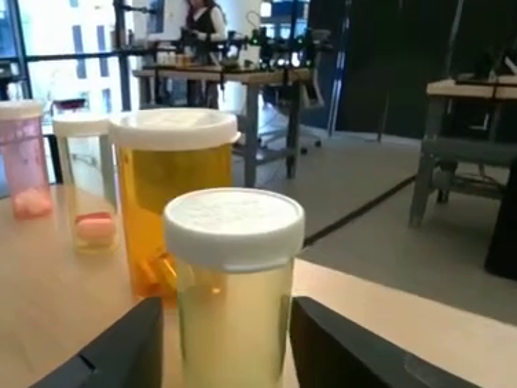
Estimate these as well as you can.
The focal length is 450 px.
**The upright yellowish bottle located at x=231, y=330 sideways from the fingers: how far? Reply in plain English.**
0.1 in left, approximately.

